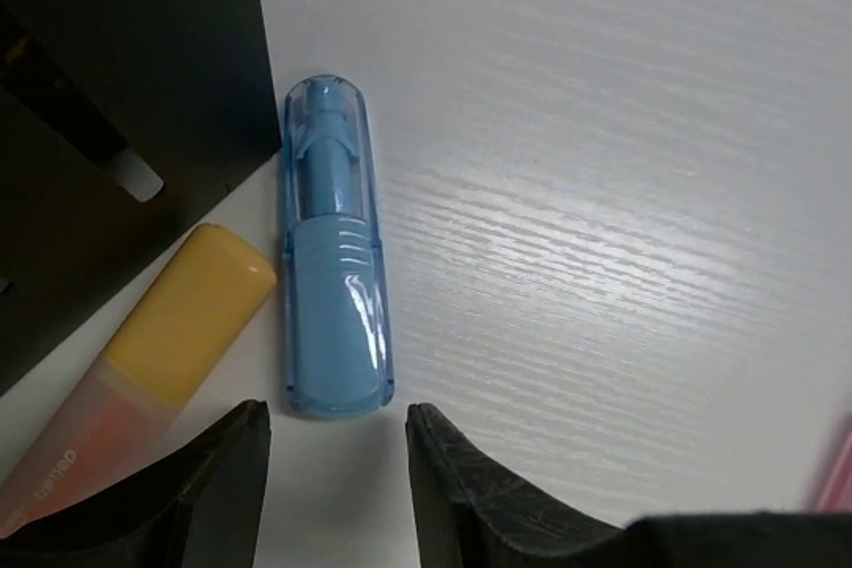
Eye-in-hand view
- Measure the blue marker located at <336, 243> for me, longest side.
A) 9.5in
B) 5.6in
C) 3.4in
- C
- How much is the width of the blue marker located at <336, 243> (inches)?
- 0.9in
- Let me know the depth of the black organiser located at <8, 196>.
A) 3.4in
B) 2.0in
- A
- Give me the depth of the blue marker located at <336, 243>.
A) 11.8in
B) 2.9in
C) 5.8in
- C
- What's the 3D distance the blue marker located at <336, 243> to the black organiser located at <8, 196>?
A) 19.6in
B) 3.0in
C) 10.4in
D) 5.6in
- B
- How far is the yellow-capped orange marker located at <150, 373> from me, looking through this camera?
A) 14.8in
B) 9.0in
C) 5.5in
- C
